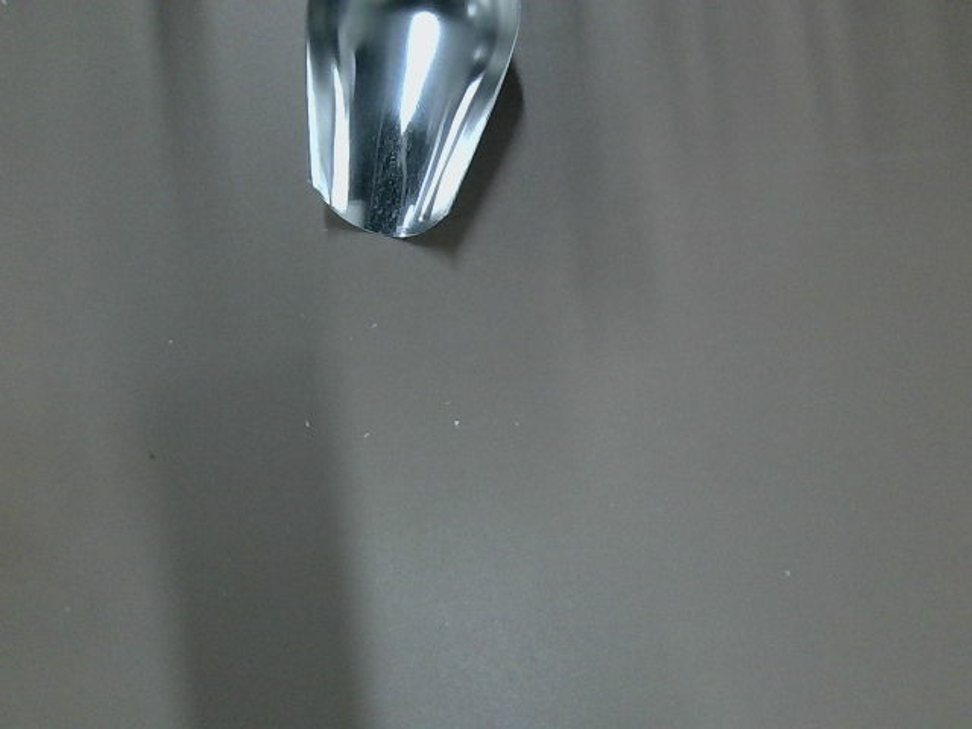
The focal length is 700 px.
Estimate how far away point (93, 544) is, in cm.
34.8
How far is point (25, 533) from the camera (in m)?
0.35
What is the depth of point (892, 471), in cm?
36.5
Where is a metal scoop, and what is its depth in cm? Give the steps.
Pixel: (406, 75)
Opposite edges: (309, 118), (486, 118)
Size in the image = 486 - 309 = 177 px
Real size ≈ 8.4 cm
Depth = focal length · real size / size in the image = 700 · 8.4 / 177 = 33.2 cm
